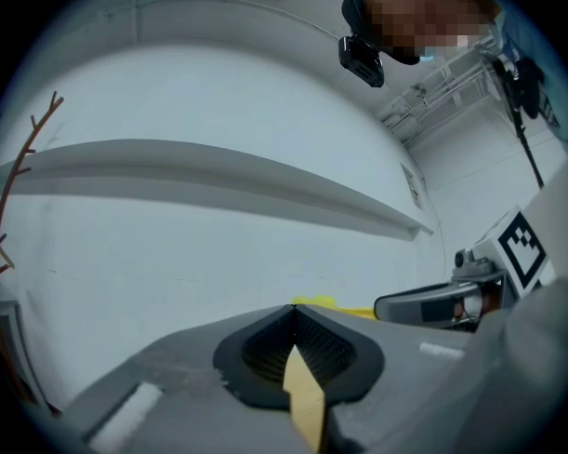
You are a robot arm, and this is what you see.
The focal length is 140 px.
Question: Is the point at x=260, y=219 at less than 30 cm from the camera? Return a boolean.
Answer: false

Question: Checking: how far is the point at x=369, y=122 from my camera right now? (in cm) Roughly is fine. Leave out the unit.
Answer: 114

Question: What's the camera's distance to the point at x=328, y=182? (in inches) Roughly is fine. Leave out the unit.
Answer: 23

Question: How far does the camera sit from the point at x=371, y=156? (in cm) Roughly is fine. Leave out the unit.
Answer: 85

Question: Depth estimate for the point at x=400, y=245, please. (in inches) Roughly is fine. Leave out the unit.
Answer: 39

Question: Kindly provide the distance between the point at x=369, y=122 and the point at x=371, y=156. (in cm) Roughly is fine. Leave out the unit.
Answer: 72

